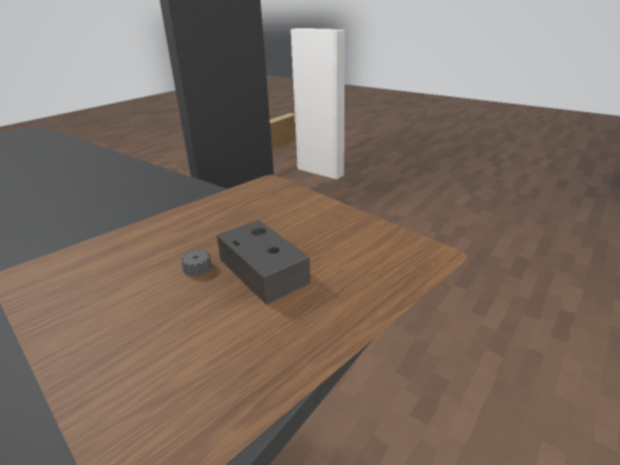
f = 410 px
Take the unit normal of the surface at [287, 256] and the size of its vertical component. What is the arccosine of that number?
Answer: 0°.
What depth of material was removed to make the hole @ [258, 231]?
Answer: 0.6 centimeters.
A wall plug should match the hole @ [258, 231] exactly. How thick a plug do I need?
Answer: 2.0 centimeters.
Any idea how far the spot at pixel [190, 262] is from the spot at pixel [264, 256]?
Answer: 10.2 centimeters.
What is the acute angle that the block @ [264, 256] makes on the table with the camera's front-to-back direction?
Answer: 36°.
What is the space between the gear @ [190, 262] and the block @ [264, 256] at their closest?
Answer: 1.4 centimeters.
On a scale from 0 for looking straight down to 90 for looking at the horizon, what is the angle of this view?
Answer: 60°.
